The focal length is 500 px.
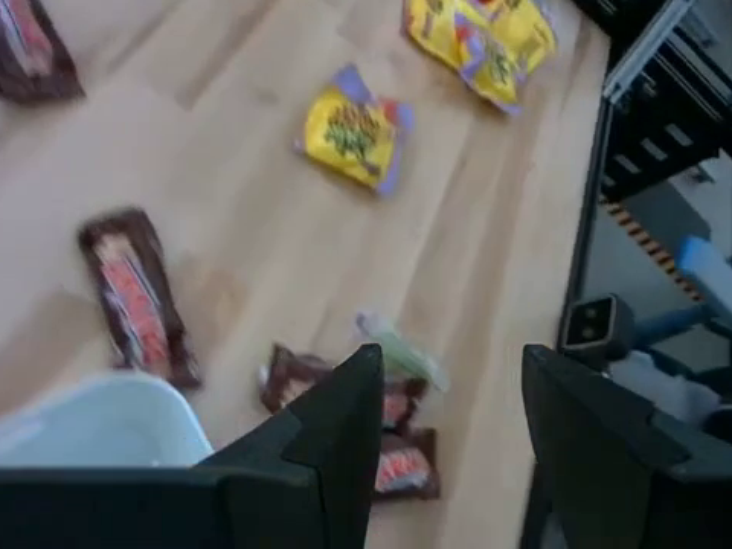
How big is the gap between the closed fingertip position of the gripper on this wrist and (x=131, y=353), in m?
0.190

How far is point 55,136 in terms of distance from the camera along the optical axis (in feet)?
0.899

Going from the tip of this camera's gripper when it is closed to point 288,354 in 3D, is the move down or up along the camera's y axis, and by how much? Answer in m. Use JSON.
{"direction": "down", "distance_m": 0.023}

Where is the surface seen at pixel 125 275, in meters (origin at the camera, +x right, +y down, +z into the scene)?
(-0.116, 0.000, 0.250)

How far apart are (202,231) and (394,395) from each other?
146mm

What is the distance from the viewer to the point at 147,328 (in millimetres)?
247

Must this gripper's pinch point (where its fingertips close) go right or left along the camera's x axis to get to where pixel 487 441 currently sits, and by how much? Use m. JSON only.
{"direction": "right", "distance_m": 0.064}

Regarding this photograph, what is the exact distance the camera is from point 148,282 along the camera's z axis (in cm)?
25.4

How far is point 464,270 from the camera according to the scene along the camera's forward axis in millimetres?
371

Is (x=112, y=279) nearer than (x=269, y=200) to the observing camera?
Yes

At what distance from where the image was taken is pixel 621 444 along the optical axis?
0.204ft

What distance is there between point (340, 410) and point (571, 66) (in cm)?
57.3

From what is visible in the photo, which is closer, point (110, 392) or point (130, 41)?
point (110, 392)

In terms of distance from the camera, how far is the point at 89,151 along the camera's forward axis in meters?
0.279

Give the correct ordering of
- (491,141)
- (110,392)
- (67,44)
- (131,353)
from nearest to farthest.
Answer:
(110,392)
(131,353)
(67,44)
(491,141)

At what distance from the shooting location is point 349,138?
34.0cm

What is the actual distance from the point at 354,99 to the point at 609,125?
0.333 meters

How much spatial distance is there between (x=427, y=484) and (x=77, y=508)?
0.904ft

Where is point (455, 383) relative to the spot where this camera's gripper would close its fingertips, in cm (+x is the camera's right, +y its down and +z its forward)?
(4.2, 5.5, 22.9)

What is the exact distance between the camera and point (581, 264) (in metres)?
0.433

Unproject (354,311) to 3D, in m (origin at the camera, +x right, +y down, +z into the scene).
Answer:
(-0.007, 0.024, 0.320)

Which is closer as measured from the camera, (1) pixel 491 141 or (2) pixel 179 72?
(2) pixel 179 72

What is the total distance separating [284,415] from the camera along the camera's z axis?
73 mm

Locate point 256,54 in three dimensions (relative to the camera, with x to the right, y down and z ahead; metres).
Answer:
(-0.074, -0.151, 0.347)

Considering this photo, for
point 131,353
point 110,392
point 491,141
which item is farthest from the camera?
point 491,141

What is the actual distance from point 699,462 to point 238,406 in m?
0.248

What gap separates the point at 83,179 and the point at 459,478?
282mm
